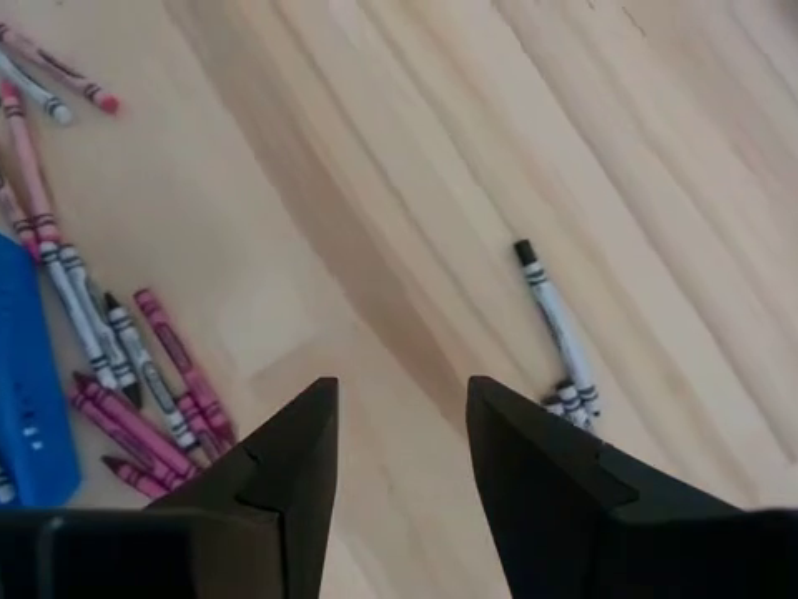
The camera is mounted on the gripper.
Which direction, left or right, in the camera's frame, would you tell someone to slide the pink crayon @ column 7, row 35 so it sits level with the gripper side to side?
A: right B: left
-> A
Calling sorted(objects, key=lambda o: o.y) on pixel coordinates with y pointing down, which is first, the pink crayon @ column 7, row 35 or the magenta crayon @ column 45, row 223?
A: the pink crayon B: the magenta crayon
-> A
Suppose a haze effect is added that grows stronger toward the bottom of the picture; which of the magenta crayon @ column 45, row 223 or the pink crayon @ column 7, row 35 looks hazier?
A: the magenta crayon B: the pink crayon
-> A
